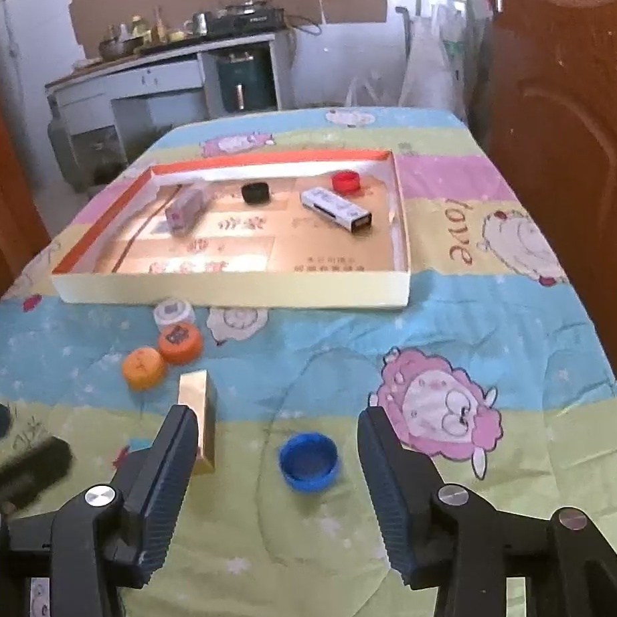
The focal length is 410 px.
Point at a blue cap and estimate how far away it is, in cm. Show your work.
Location: (309, 463)
Edge pixels: (278, 466), (340, 460)
Apparent size = sqrt((340 - 278)**2 + (466 - 460)**2) = 62 px
True size ~ 3.1 cm
Distance = focal length * true size / apparent size = 410 * 3.1 / 62 = 20.5 cm
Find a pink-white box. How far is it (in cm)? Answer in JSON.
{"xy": [185, 209], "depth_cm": 40.4}
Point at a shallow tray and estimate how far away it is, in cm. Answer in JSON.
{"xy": [235, 289], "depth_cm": 29.8}
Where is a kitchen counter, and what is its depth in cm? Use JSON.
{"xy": [155, 65], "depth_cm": 157.4}
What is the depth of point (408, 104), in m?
1.446
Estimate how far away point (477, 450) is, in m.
0.197
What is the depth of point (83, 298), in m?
0.335
